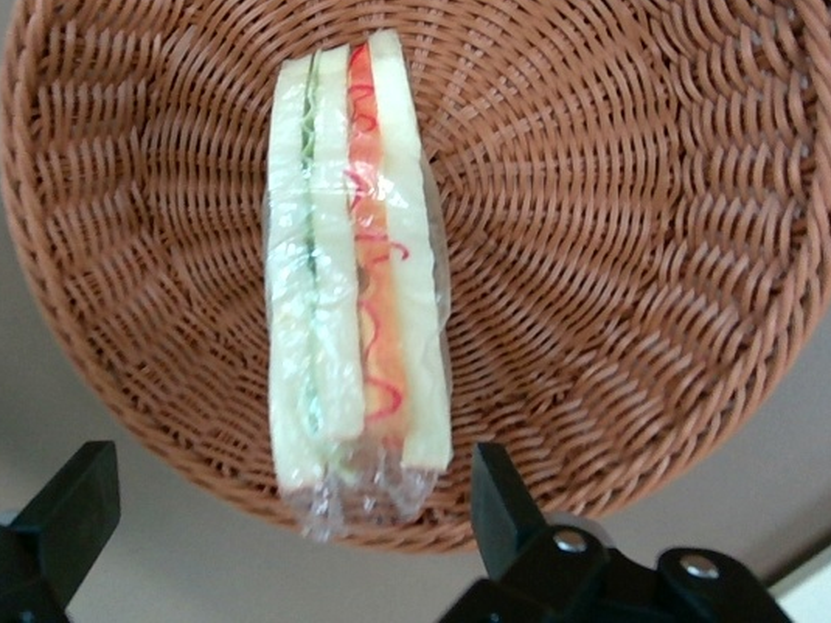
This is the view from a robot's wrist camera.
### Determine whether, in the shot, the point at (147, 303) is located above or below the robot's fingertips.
above

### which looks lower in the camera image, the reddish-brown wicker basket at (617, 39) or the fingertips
the fingertips

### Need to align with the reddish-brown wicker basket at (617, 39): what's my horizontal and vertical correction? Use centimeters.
right: 11.3cm, then up: 12.2cm

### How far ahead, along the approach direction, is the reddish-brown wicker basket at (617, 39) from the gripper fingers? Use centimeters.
about 7.8cm

